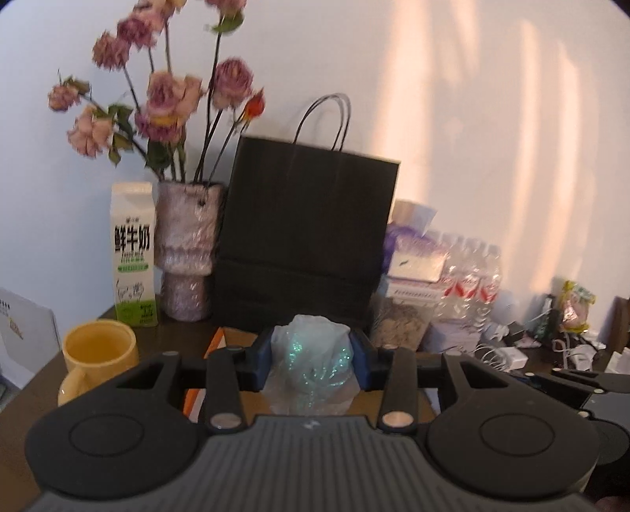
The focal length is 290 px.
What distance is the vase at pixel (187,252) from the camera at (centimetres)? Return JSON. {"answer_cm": 44.5}
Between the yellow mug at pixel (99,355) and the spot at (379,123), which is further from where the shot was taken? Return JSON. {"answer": "spot at (379,123)"}
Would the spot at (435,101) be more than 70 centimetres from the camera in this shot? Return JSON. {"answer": false}
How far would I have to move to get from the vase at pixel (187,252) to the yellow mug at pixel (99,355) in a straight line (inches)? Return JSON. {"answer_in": 8.6}
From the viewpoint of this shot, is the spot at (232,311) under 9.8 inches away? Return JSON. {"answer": false}
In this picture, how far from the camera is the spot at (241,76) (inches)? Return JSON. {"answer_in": 12.6}
